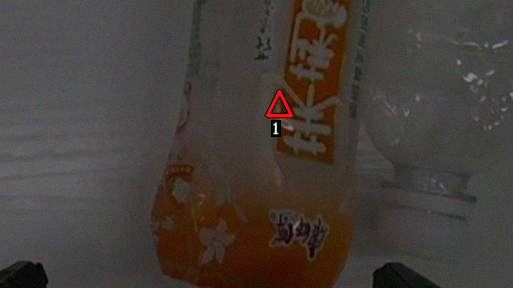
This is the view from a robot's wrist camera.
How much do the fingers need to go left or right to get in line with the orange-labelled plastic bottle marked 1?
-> Right 0.019 meters.
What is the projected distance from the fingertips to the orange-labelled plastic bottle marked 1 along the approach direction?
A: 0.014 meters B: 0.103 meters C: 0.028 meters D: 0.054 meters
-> D
